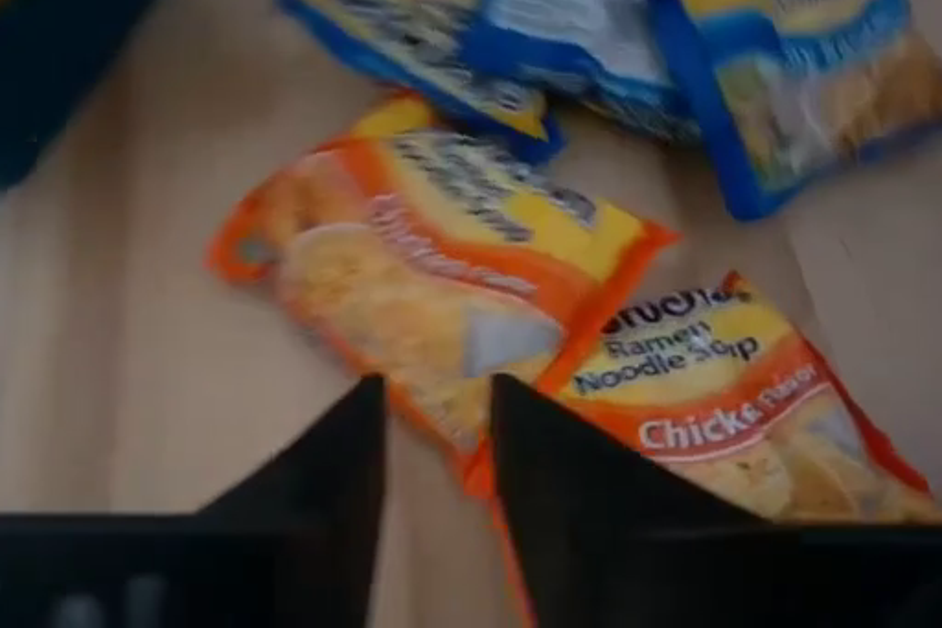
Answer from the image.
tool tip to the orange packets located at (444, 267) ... 11.9cm
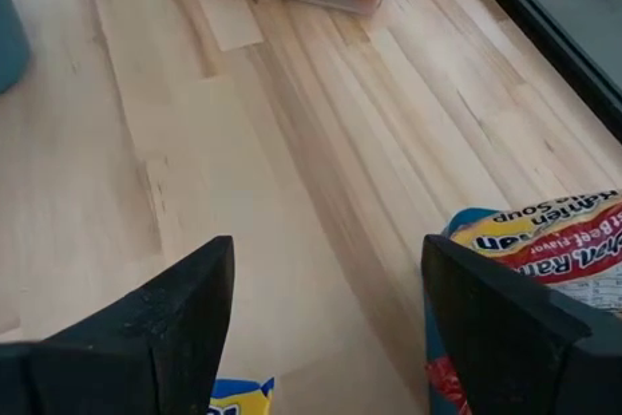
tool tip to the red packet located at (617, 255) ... 14.6cm
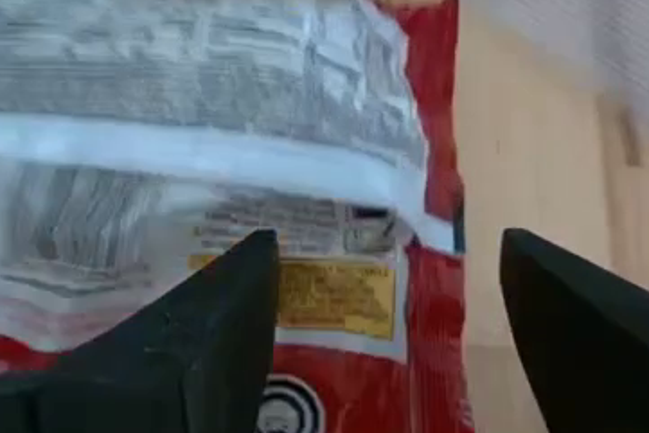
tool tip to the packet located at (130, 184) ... 5.3cm
